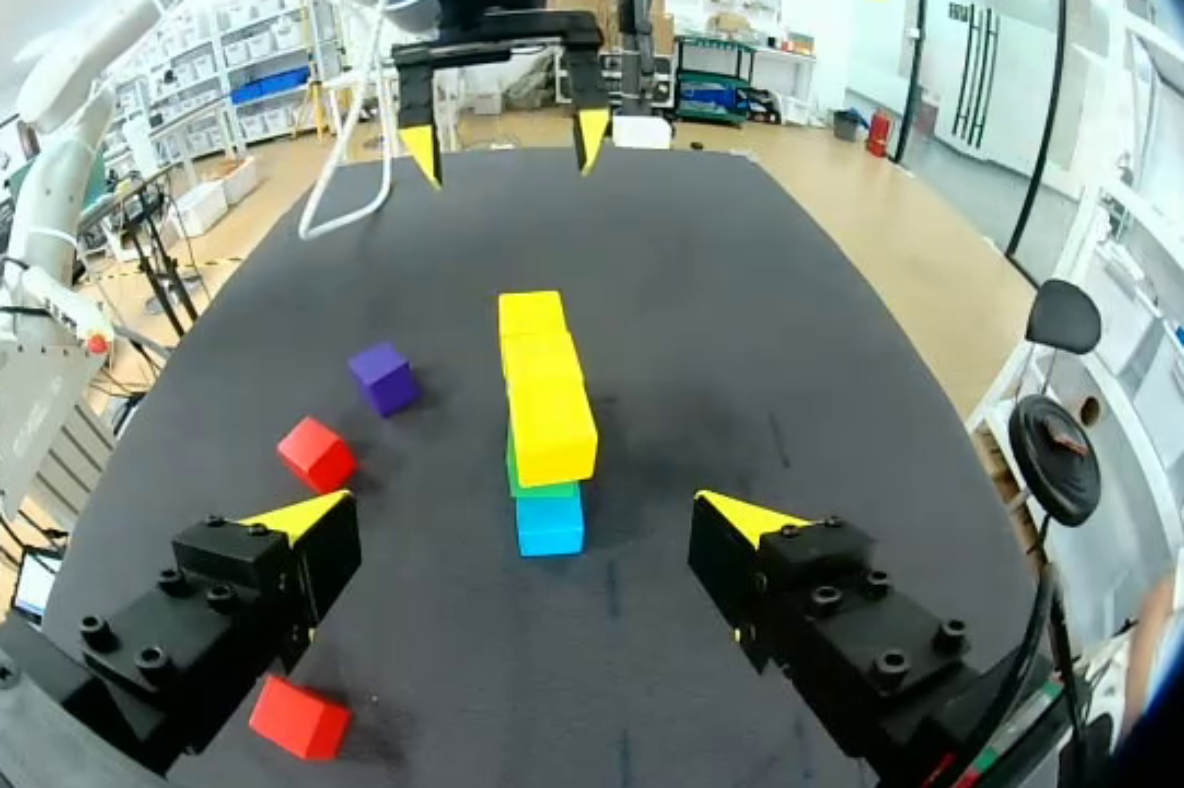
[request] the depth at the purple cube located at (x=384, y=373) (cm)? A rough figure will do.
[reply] around 27 cm
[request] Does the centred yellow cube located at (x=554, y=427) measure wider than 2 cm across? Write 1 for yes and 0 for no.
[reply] 1
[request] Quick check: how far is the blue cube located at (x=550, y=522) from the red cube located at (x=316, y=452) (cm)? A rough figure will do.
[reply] around 13 cm
